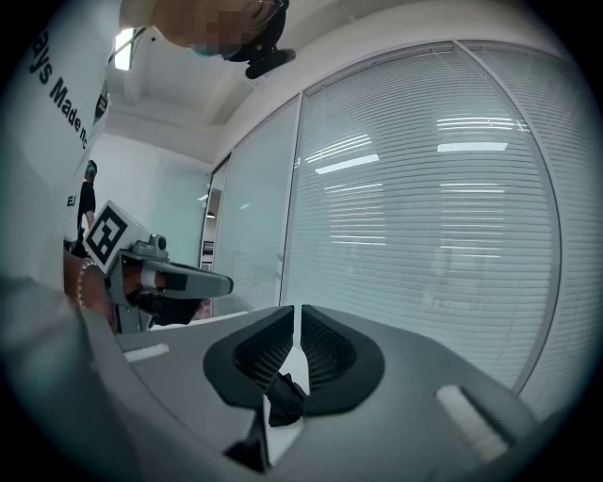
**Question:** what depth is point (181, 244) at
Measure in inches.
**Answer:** The distance from the camera to point (181, 244) is 86.6 inches.

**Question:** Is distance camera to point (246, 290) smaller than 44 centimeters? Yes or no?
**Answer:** no

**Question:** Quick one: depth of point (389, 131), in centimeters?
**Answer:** Relative to the camera, point (389, 131) sits at a depth of 49.1 centimeters.

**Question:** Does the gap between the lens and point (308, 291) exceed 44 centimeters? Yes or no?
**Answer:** yes

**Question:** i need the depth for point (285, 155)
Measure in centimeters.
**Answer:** In camera coordinates, point (285, 155) has a depth of 93.6 centimeters.

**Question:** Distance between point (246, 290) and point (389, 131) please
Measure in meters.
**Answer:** Taking depth into account, point (246, 290) and point (389, 131) are 1.378 meters apart.

